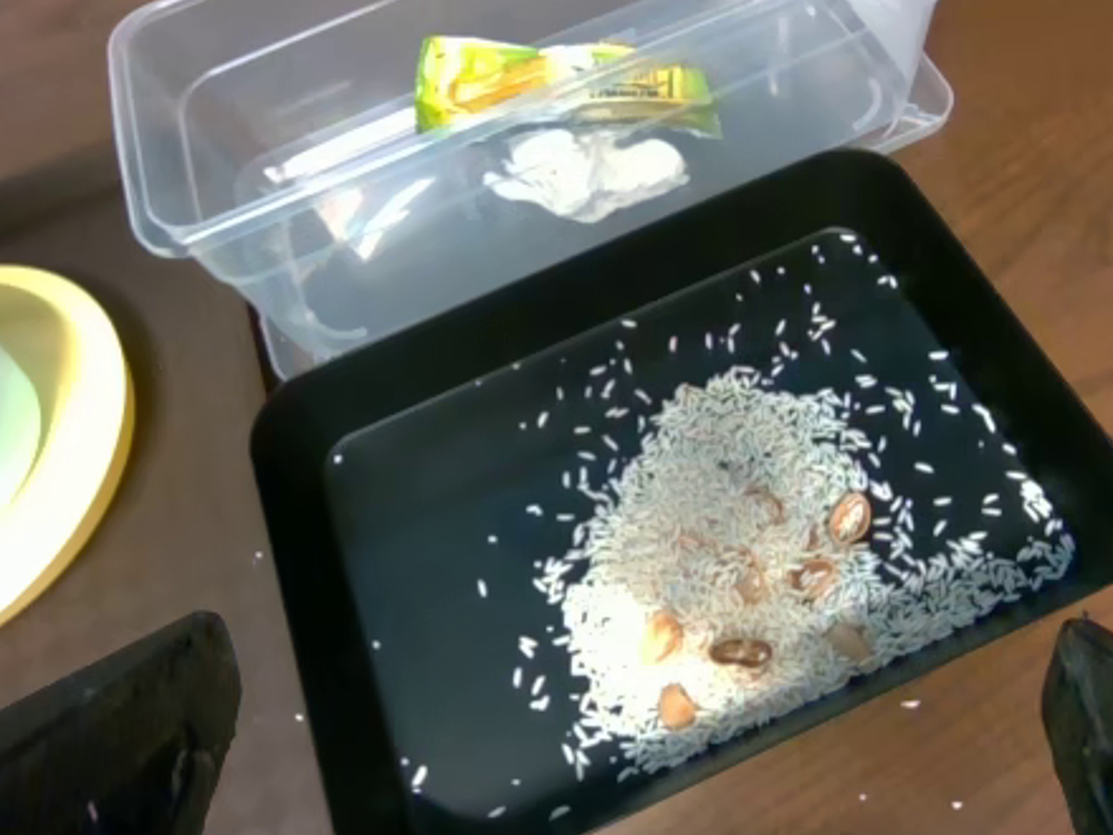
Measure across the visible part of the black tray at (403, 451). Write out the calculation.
Actual size ≈ 27.2 cm
Edges: (298, 666), (1036, 347)
Size in pixels = sqrt((1036 - 298)^2 + (666 - 347)^2) = 804 px
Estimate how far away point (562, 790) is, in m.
0.270
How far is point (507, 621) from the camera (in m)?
0.296
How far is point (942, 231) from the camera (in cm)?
30.3
